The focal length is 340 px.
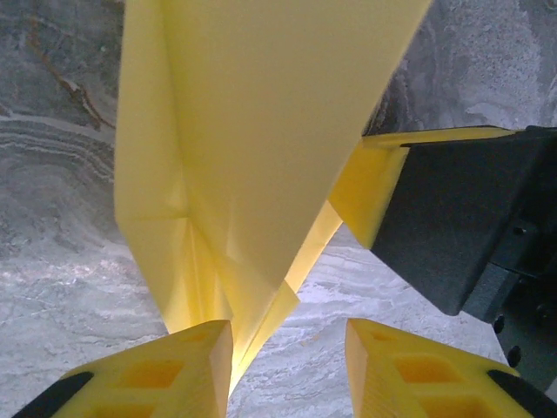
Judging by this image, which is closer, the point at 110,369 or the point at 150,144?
the point at 110,369

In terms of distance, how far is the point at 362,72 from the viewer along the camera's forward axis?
0.075 m

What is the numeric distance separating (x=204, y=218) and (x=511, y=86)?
0.190 m

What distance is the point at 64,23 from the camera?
8.8 centimetres

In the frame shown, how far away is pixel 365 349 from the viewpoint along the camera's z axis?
0.072m

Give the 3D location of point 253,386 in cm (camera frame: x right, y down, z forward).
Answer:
(-1.5, 9.0, 17.3)

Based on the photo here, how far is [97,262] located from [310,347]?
0.120 m

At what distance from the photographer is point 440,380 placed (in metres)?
0.068

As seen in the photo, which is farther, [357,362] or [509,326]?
[509,326]

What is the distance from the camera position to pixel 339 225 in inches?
6.44

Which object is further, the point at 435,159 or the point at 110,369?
the point at 435,159

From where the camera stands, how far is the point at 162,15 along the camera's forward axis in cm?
9.4

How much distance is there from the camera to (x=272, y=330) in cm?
14.9

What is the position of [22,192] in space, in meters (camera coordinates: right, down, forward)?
(-0.075, -0.005, 0.097)

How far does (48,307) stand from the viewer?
0.111 meters

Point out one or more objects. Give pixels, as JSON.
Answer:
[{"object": "folded paper", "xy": [252, 131]}]

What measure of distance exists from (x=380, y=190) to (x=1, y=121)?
0.107 m

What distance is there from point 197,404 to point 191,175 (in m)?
0.069
